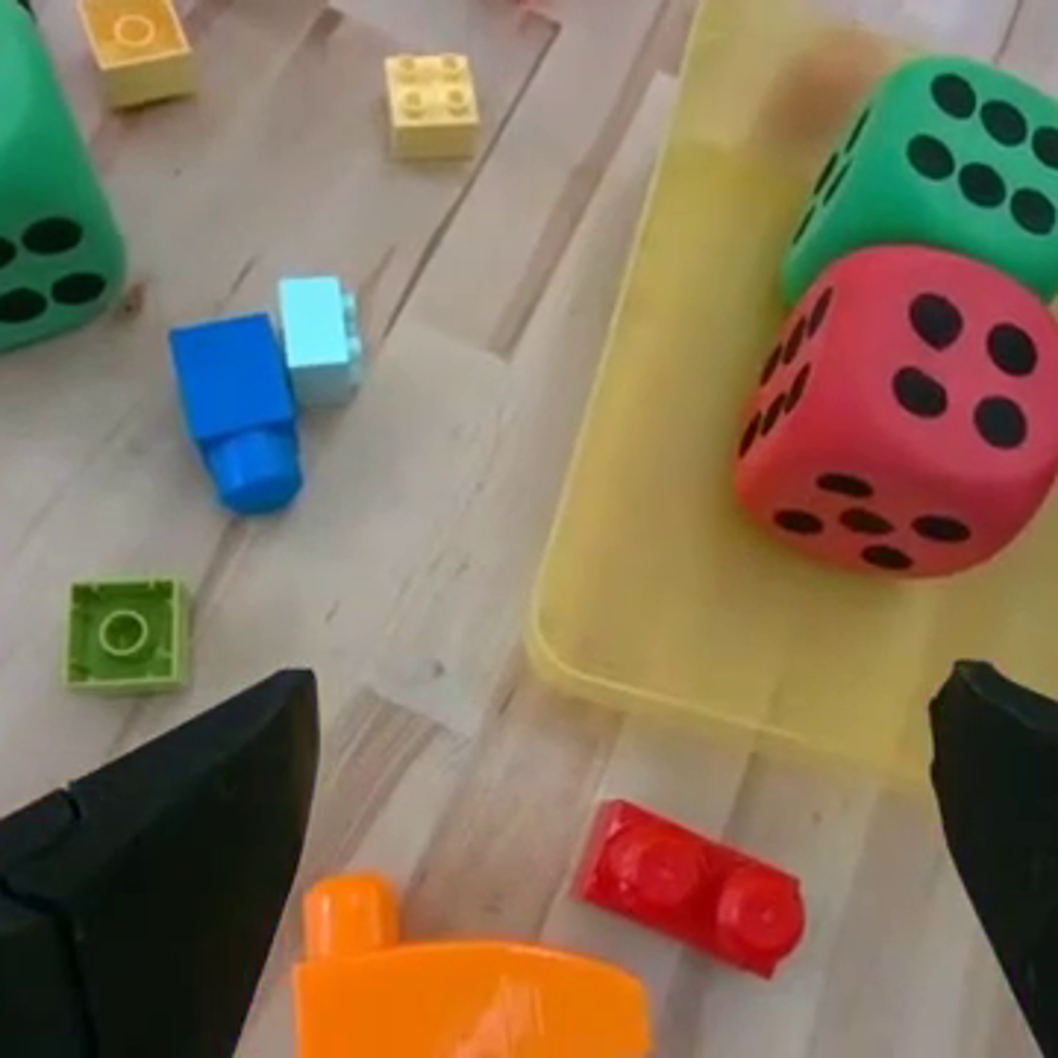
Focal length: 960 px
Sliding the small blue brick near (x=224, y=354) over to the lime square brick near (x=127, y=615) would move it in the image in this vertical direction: down.
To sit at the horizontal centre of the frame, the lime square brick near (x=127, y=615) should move right.
